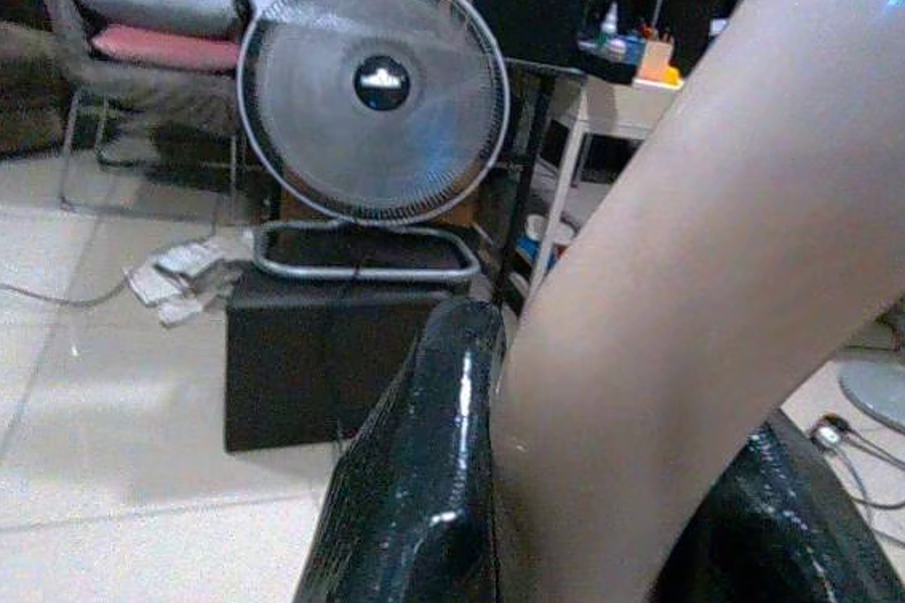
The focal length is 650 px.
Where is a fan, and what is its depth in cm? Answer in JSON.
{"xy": [373, 96], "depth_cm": 98.2}
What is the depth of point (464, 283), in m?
1.105
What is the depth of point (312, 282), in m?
0.995
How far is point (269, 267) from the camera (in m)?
0.978
